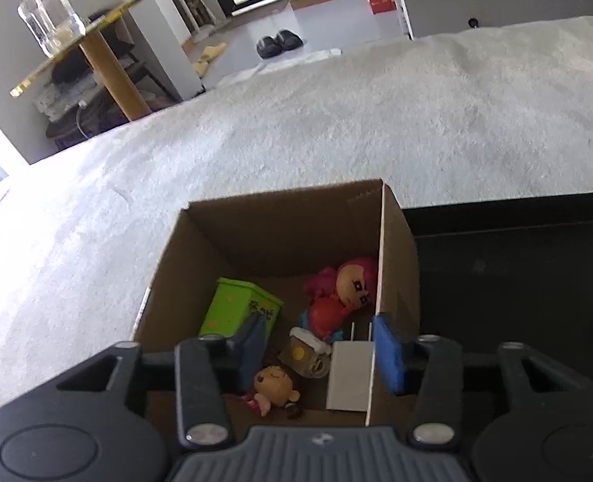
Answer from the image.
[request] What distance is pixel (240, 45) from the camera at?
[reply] about 228.1 cm
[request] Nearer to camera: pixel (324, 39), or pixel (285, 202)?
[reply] pixel (285, 202)
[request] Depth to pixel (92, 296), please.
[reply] about 44.4 cm
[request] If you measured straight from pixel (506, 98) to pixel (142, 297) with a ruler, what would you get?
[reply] about 48.2 cm
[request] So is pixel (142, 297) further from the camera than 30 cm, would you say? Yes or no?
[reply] yes
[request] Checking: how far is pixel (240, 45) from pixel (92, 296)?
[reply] about 227.8 cm
